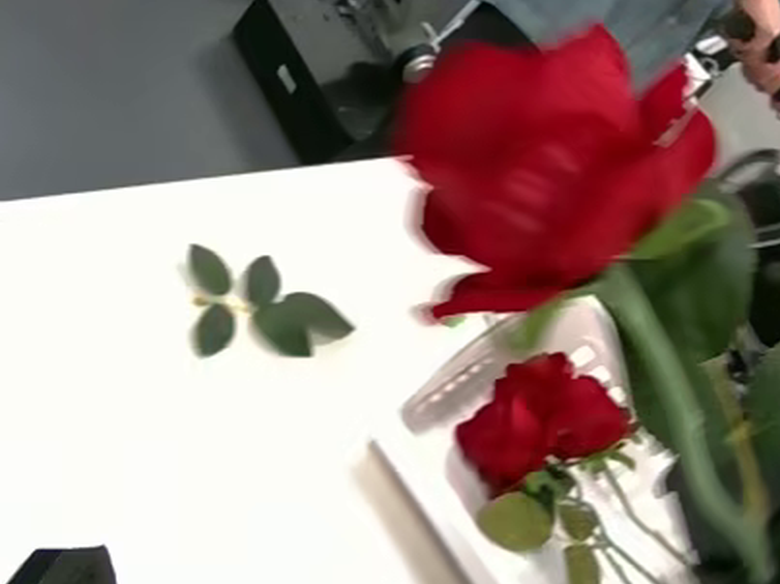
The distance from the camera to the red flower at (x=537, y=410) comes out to 0.631 metres.
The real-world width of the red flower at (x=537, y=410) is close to 0.130 metres.
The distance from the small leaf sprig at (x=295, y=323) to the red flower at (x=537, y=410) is 0.211 metres.
